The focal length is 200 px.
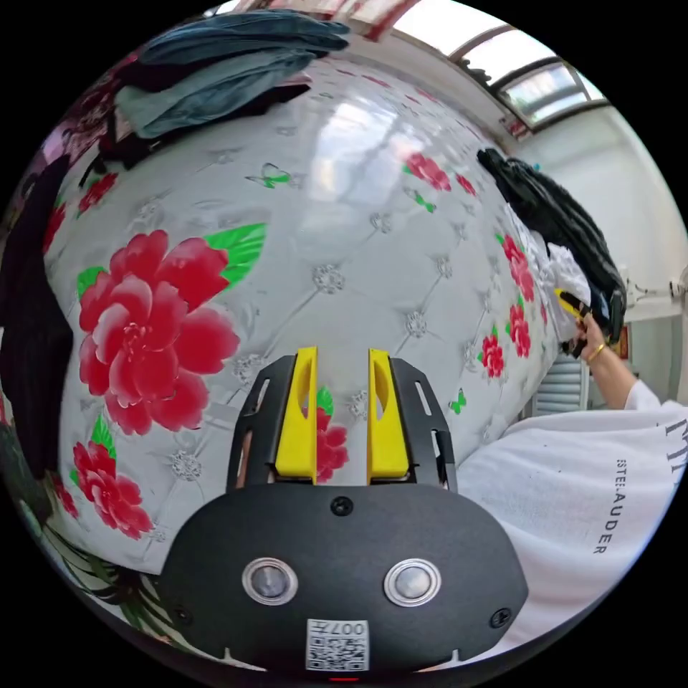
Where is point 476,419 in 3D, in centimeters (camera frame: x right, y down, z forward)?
(19.0, 10.2, 24.7)

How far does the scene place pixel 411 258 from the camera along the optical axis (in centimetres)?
22.8

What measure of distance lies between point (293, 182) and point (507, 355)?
1.390 feet

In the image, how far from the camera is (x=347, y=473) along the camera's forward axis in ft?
0.567

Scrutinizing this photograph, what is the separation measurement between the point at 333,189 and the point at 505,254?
0.417 meters

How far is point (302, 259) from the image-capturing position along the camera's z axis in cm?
17.6

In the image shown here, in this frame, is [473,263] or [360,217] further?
[473,263]

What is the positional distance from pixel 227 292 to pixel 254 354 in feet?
0.189

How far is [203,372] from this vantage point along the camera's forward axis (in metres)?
0.138

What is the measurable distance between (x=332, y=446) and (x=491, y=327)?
30.5 cm

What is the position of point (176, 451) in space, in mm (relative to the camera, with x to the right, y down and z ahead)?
(-146, 87, 122)

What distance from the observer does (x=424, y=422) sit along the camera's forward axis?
3.02 inches

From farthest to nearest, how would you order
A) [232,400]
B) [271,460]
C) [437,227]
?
[437,227]
[232,400]
[271,460]

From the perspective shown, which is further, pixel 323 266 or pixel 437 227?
pixel 437 227

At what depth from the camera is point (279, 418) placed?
0.249ft

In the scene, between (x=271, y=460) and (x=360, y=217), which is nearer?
(x=271, y=460)

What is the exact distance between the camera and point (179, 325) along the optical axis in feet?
0.433

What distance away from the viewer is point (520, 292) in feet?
1.170

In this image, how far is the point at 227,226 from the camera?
15.0 cm

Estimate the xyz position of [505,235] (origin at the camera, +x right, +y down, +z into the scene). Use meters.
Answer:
(0.414, -0.296, 0.373)

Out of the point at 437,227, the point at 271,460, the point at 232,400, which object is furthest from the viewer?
the point at 437,227

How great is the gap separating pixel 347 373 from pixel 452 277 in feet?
0.682

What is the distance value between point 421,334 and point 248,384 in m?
0.187
